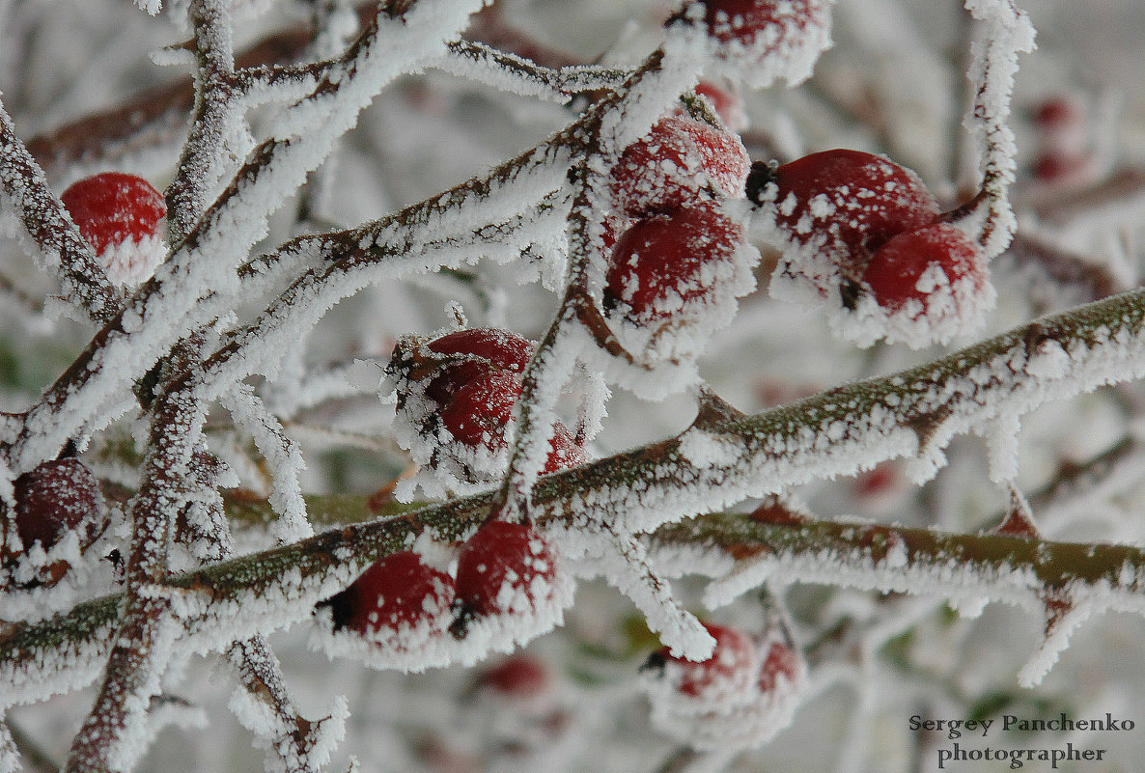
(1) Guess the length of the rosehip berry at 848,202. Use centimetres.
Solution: 1.8 centimetres.
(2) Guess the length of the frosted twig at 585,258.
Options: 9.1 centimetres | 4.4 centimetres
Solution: 4.4 centimetres
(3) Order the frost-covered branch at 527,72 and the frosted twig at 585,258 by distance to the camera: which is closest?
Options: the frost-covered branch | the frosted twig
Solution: the frosted twig
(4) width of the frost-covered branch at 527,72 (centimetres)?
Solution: 0.4 centimetres.
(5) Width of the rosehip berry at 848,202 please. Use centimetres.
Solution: 1.1 centimetres.
